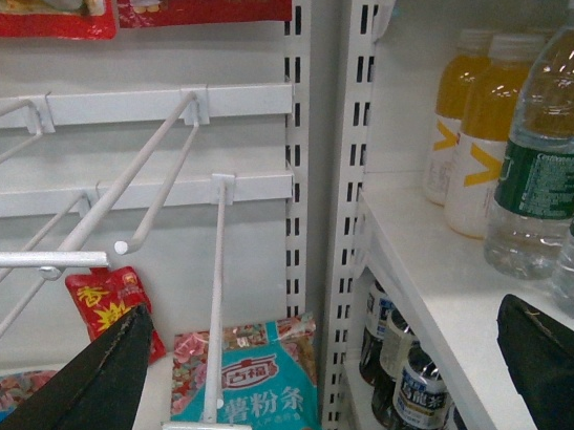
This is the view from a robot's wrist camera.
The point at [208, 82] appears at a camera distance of forty-four centimetres.
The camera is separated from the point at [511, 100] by thirty-six centimetres.
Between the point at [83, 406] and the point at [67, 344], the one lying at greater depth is the point at [67, 344].
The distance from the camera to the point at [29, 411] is seven centimetres.
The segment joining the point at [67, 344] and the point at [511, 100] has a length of sixty-one centimetres.
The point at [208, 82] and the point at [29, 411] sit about forty-one centimetres from each other.
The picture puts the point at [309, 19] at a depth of forty-four centimetres.
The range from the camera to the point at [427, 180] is forty-nine centimetres.
